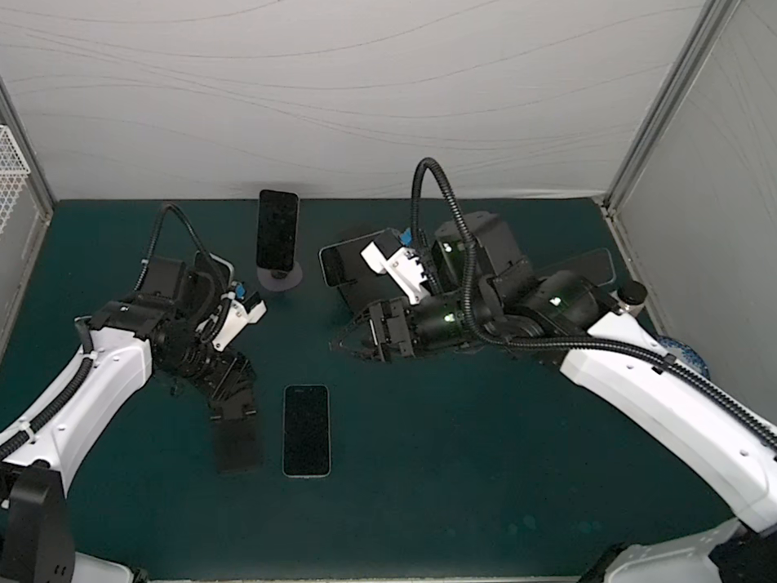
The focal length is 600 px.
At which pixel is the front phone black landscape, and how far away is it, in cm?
(310, 438), 90.0 cm
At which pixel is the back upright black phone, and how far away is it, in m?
(277, 224), 1.055 m
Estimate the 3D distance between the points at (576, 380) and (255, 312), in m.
0.414
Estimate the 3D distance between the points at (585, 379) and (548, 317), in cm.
6.0
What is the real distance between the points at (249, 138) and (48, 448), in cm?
77.7
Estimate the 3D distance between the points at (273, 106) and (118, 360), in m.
0.685
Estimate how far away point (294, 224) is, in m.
1.033
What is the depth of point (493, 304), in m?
0.564
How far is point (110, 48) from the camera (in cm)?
100.4
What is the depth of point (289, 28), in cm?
97.8
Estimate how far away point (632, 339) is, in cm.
49.8
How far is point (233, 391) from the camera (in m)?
0.794
